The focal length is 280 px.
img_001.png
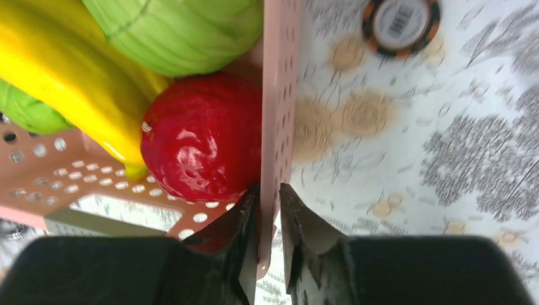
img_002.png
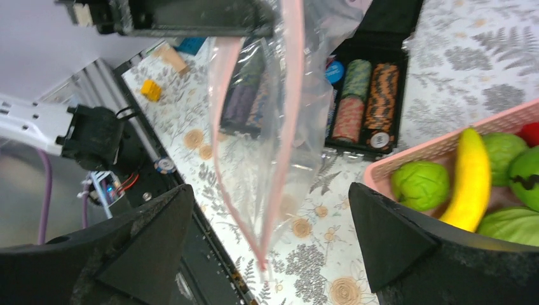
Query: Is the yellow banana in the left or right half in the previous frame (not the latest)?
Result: left
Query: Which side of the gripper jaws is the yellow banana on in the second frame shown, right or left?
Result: right
